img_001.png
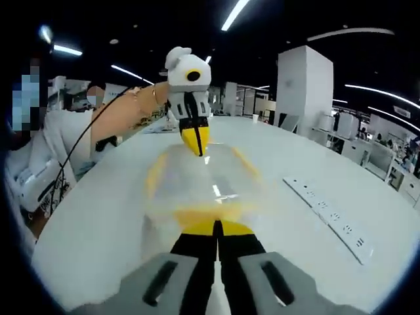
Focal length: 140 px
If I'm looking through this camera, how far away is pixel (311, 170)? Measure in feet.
1.3
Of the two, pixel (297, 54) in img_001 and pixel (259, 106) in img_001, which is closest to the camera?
pixel (297, 54) in img_001
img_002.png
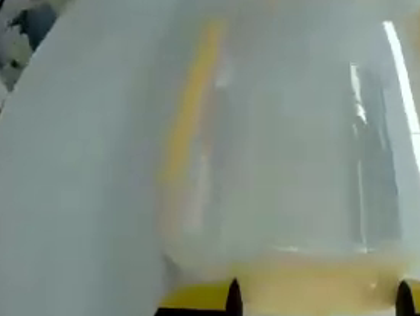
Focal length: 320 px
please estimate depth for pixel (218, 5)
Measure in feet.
1.1
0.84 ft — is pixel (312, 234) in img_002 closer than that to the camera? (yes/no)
yes
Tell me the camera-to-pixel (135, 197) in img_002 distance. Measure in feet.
0.8
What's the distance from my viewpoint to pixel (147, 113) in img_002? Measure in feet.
0.9
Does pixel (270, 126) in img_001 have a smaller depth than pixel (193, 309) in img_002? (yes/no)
no
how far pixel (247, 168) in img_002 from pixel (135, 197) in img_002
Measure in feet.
0.3
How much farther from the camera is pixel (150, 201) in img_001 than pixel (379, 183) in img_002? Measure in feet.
0.2
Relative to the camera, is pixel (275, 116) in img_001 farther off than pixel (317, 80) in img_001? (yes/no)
yes
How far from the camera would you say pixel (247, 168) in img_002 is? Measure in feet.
0.7
